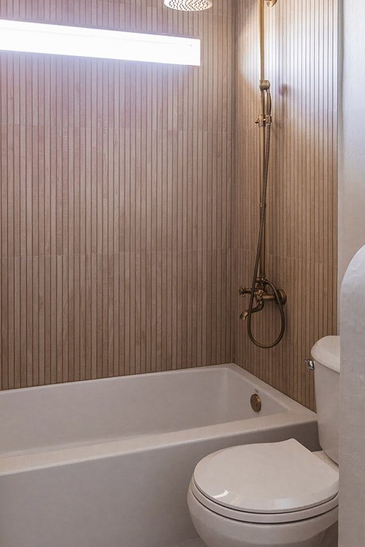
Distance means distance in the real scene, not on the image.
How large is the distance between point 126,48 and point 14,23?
0.51 m

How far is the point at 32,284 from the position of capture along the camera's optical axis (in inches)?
96.3

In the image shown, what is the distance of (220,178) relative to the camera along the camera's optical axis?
9.02 feet

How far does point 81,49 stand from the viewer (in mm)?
2383

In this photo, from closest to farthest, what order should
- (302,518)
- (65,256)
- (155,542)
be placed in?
(302,518) → (155,542) → (65,256)

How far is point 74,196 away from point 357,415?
1.67 metres

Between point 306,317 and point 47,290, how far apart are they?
112 centimetres

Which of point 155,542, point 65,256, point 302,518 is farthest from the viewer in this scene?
point 65,256

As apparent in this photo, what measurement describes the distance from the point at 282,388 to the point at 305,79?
1.29m

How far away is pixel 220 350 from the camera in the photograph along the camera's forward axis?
2857 mm

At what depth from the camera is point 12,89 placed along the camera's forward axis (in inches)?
90.3

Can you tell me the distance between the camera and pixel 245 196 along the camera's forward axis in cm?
268

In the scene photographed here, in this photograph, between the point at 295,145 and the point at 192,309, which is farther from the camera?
the point at 192,309

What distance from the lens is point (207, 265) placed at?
9.11 feet

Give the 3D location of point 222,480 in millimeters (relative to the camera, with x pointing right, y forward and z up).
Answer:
(107, 1651, -576)

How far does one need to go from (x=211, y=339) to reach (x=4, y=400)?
102 centimetres

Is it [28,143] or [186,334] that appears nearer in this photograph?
[28,143]

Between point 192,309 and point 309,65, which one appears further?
point 192,309

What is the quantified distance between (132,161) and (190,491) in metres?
1.45

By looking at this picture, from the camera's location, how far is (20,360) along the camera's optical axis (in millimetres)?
2469

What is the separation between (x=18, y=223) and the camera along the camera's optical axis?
2.38 m

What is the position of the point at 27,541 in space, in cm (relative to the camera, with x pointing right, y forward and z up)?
(-50, 185, -85)

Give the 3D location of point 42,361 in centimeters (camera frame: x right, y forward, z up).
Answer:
(-63, 251, -39)
